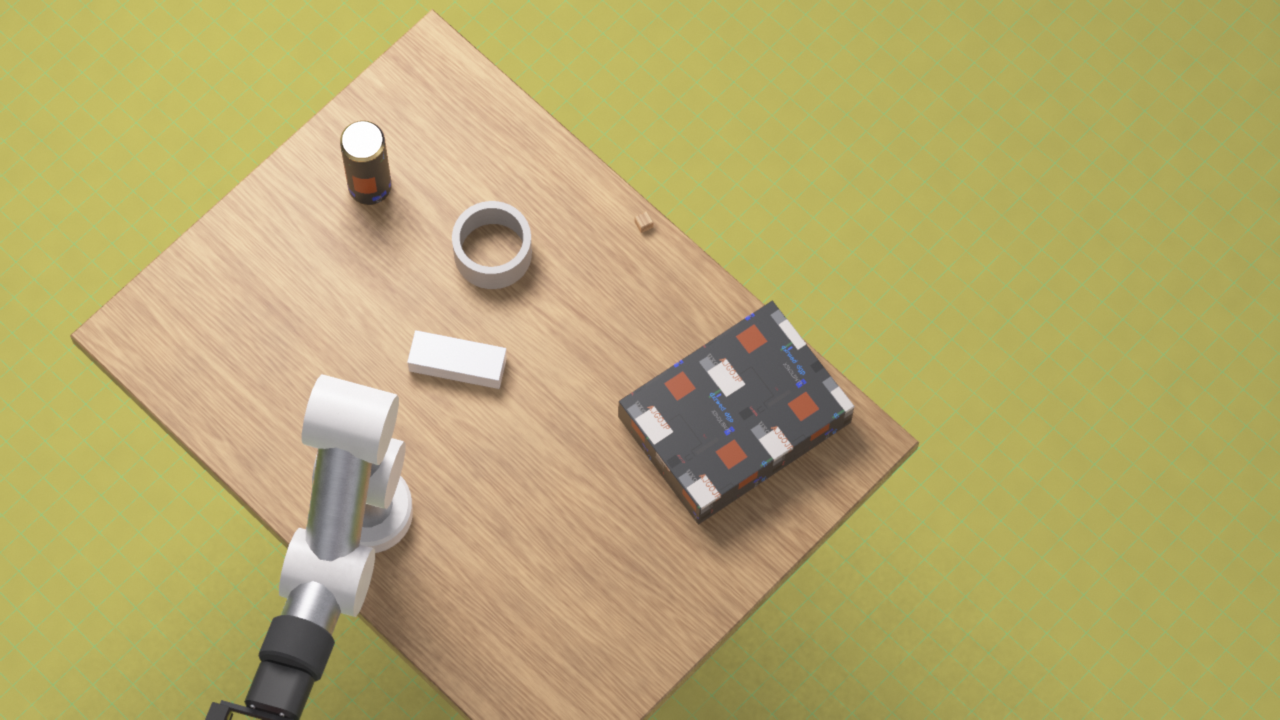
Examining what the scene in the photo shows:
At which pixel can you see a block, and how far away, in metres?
(457, 359), 3.913 metres

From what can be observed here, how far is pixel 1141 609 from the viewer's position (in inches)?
185.54

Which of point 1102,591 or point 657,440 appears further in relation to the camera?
point 1102,591

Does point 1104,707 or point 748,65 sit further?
point 748,65

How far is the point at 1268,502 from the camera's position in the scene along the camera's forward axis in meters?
4.771

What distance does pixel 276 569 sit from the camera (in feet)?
15.497

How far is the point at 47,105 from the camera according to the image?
4980 millimetres

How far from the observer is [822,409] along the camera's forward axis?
3866 mm

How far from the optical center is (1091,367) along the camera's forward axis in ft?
15.890

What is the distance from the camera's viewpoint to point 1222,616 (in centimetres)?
471.0

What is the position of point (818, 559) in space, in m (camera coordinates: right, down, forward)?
(0.253, 0.283, 4.735)

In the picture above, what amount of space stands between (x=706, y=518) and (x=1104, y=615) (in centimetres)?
103.3

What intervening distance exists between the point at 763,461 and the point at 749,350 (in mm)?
138

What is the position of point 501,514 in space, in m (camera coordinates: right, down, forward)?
(-0.161, 0.179, 3.877)

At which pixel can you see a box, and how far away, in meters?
(735, 412), 3.864 meters

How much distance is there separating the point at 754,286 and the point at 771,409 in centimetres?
103.2

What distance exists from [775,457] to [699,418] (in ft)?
0.326

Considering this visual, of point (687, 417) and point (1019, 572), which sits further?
point (1019, 572)

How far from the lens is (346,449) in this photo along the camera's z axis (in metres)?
3.567
